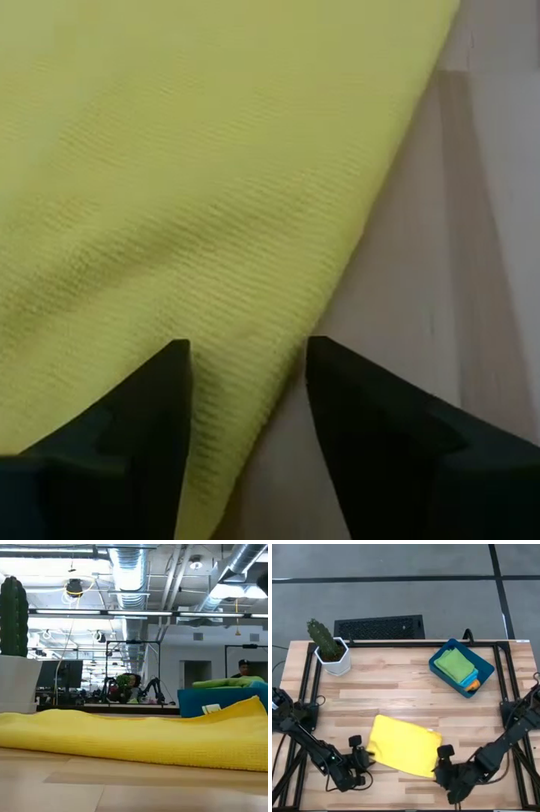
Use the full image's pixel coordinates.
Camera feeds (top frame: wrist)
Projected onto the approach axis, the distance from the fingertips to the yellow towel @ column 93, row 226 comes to 2.7 cm.
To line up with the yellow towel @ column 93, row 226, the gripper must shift left.
